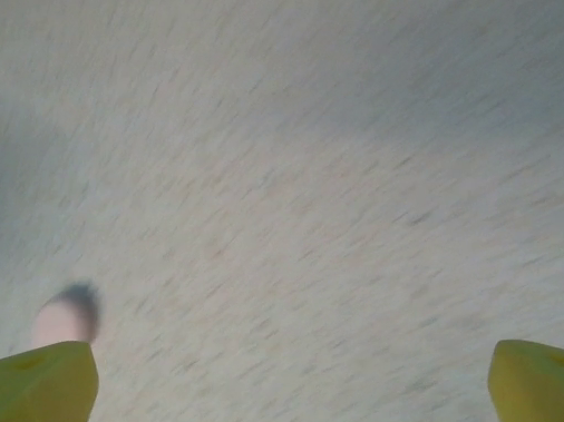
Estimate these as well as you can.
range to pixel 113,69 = 39.9 centimetres
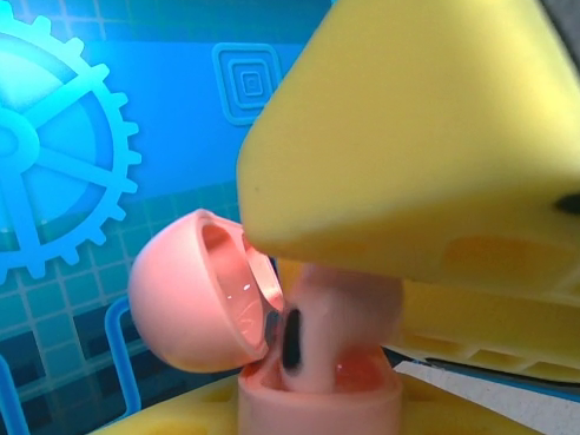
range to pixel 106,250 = 54.5 centimetres
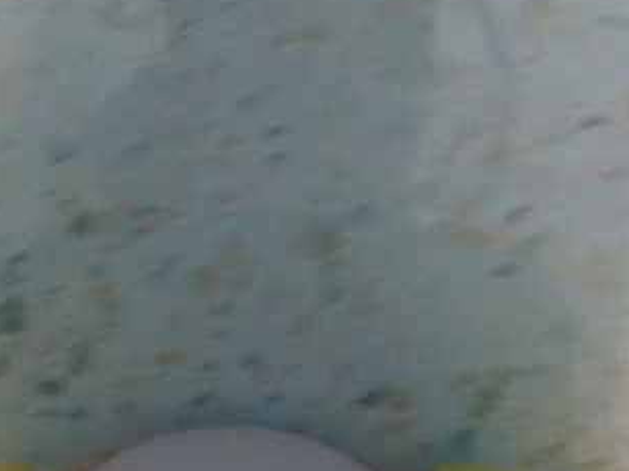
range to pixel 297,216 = 8.9 centimetres
